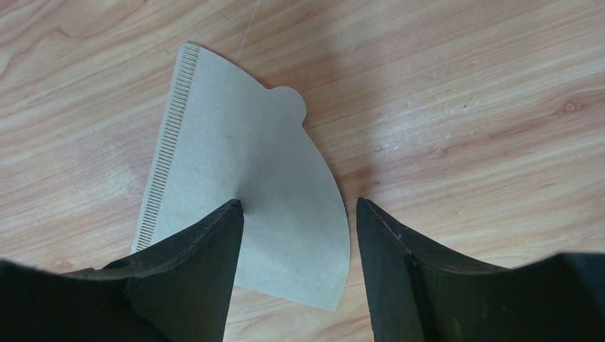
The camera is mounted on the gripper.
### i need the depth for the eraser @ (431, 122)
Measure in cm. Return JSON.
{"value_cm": null}

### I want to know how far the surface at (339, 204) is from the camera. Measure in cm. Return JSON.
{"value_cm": 14.9}

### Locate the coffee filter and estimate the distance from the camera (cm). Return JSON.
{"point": [243, 164], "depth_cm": 14.2}

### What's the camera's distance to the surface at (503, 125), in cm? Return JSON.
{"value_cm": 13.3}

